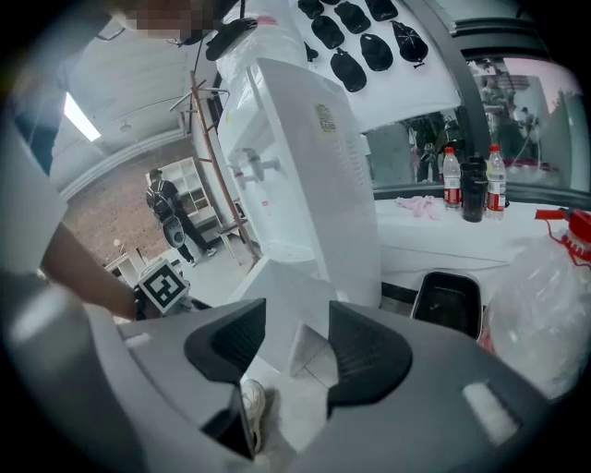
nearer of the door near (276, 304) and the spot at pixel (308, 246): the spot at pixel (308, 246)
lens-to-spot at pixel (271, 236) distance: 441 millimeters
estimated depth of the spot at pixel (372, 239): 402 millimeters
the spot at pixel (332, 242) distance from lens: 266 millimeters
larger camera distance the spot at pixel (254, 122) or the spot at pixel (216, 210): the spot at pixel (216, 210)
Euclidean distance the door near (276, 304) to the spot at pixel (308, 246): 375 millimeters
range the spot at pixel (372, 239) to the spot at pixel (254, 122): 429 millimeters
